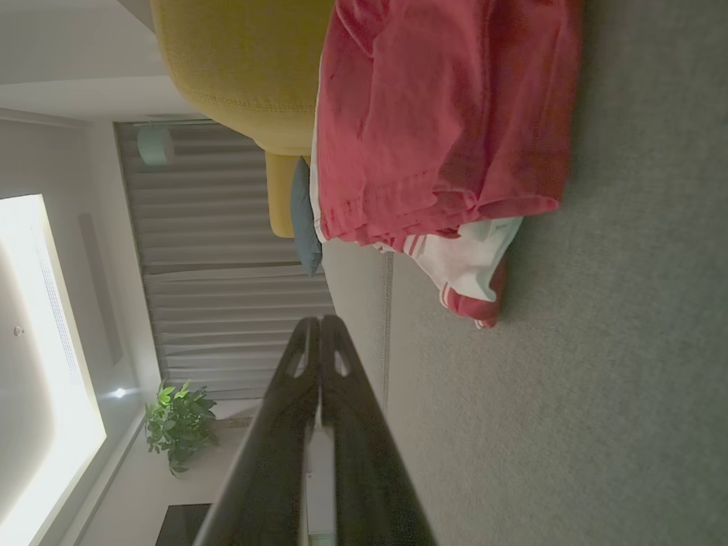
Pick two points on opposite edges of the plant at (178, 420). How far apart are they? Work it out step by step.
Physical size ≈ 64.5 cm
Edges: (158, 396), (201, 448)
Apparent size = √((201 − 158)² + (448 − 396)²) = 67 px
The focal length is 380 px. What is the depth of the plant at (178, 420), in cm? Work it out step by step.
Distance = focal length × physical size / apparent size = 380 × 64.5 / 67 = 365.8 cm
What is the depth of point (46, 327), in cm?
279.5
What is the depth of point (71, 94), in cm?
196.2
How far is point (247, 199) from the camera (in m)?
3.760
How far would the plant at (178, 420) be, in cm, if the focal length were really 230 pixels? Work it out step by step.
Distance = focal length × physical size / apparent size = 230 × 64.5 / 67 = 221.4 cm
